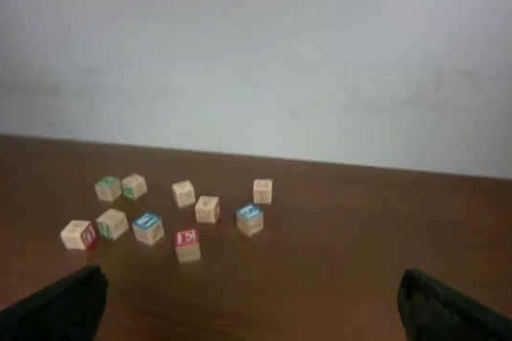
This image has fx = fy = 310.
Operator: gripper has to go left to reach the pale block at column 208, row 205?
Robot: Yes
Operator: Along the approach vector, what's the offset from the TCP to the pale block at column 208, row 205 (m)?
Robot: Roughly 0.336 m
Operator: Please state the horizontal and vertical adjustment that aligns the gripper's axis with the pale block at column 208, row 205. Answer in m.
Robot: 0.067 m to the left, 0.175 m down
